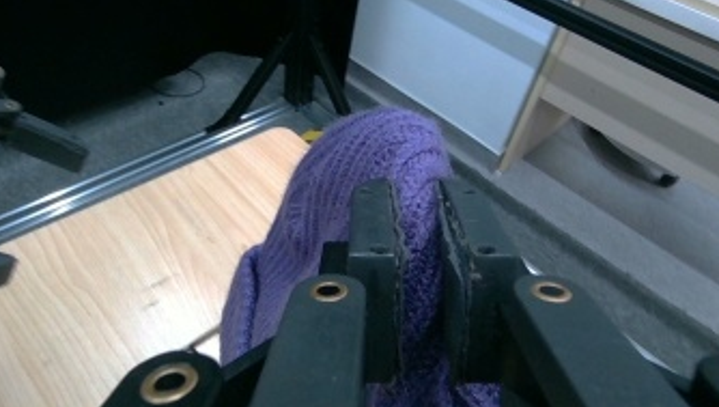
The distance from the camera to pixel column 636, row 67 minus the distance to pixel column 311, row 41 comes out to -348 mm.
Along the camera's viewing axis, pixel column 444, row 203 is 100 mm out.
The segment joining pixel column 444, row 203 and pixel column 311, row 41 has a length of 1518 mm.
